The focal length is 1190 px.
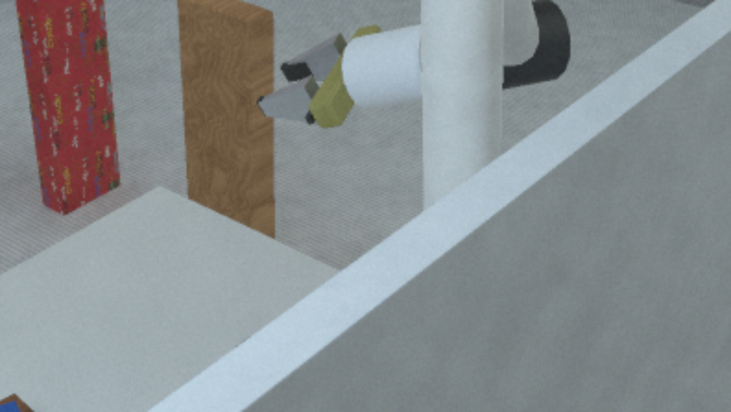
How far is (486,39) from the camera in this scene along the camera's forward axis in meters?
0.75

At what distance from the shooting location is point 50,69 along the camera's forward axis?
2.68 m

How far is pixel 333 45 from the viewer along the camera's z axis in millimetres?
1099

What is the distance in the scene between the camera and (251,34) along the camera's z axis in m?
2.21
